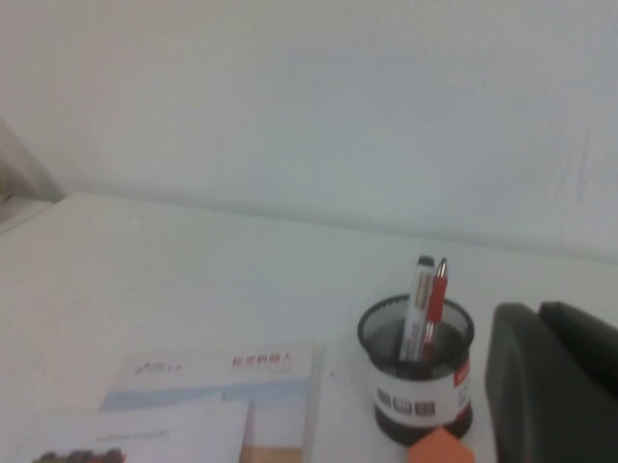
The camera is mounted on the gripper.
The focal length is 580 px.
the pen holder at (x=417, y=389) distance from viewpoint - 45 cm
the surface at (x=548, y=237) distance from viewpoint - 72 cm
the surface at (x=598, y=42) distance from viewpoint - 57 cm
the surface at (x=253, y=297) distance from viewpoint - 76 cm
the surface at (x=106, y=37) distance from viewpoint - 87 cm
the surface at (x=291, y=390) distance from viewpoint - 59 cm
